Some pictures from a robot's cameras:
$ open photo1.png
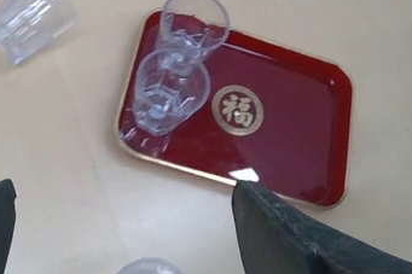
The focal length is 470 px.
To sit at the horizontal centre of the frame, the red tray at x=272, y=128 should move left.
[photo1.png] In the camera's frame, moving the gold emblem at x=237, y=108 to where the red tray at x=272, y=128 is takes 3.7 cm right, 2.1 cm down and 0.1 cm forward.
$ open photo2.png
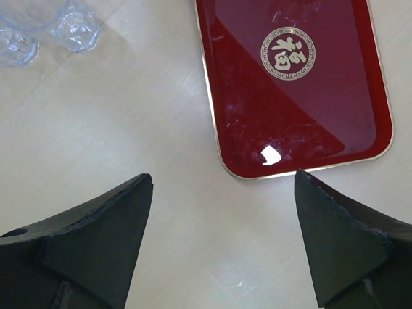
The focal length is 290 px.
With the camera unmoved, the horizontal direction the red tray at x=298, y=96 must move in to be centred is left.
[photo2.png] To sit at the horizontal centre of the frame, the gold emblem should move left.
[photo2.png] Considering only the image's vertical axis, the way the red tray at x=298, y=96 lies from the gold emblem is down.
